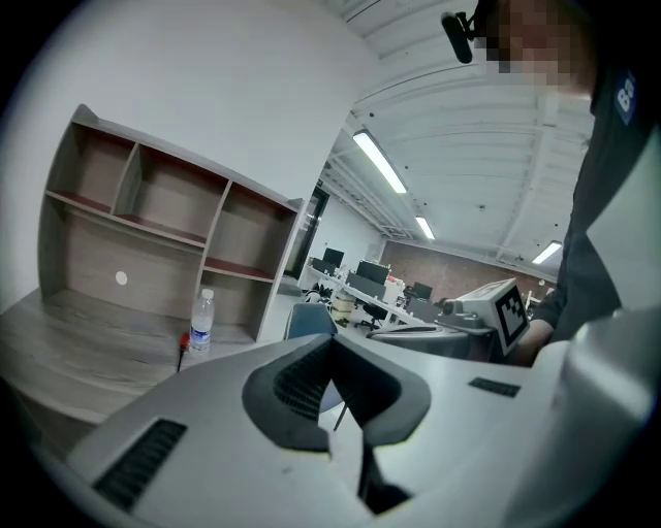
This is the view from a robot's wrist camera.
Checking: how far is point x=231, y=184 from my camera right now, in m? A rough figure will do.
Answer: It's 0.40 metres away.
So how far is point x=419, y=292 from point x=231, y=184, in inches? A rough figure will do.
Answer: Approximately 195 inches.
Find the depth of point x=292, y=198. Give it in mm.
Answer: It's roughly 645 millimetres from the lens.
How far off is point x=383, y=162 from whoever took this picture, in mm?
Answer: Its depth is about 1644 millimetres.
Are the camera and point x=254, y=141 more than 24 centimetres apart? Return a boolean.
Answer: True
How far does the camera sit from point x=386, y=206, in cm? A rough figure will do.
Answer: Its depth is about 359 centimetres.
